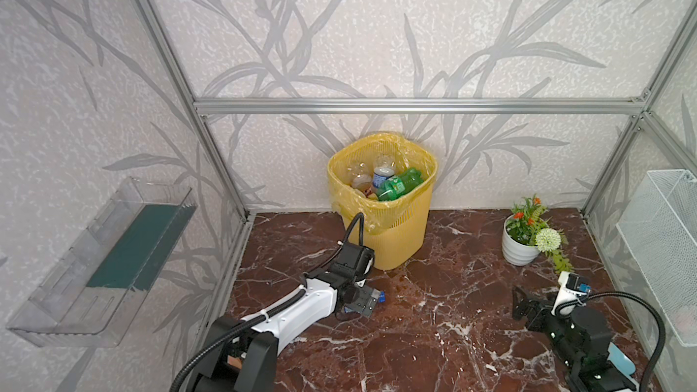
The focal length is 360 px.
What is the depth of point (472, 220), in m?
1.214
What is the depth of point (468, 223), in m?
1.204
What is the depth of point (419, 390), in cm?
86.0
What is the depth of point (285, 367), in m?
0.896
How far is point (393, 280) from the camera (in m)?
1.058
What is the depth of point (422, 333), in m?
0.951
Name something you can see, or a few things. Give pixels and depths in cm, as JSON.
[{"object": "white flower pot", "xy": [519, 253], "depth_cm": 102.9}, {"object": "artificial green flowering plant", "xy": [528, 225], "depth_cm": 99.1}]
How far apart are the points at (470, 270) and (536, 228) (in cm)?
22.4
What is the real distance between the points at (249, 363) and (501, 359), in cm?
64.8
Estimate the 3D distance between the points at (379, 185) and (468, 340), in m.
0.476
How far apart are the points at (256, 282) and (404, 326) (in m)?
0.453
